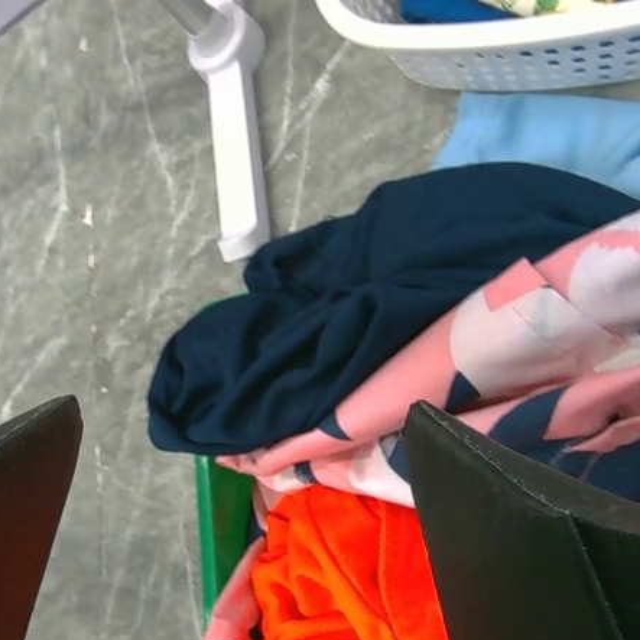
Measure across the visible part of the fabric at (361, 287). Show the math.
Physical size ≈ 20.3 cm
Edges: (149, 431), (539, 167)
Apparent size = sqrt((539 - 149)^2 + (431 - 167)^2) = 471 px
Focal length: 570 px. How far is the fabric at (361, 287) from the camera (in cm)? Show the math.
Depth = focal length * physical size / apparent size = 570 * 20.3 / 471 = 24.6 cm
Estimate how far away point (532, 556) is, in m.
0.079
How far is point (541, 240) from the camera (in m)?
0.206
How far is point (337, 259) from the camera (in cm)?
29.3
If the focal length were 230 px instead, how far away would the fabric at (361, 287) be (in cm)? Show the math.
Depth = focal length * physical size / apparent size = 230 * 20.3 / 471 = 9.9 cm
